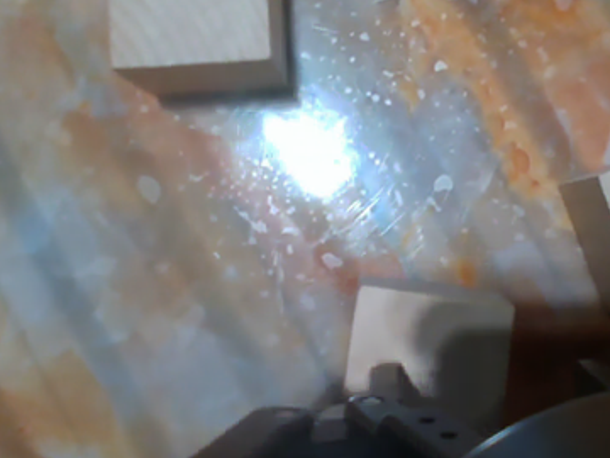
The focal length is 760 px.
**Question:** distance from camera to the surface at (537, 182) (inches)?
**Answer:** 11 inches

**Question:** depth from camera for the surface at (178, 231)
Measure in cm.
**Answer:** 29 centimeters

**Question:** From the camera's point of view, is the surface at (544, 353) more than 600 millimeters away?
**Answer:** no

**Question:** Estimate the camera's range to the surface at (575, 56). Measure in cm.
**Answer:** 27 centimeters

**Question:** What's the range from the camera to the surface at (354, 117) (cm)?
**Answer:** 28 centimeters

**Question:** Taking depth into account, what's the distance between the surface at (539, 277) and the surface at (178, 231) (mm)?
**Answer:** 133 millimeters

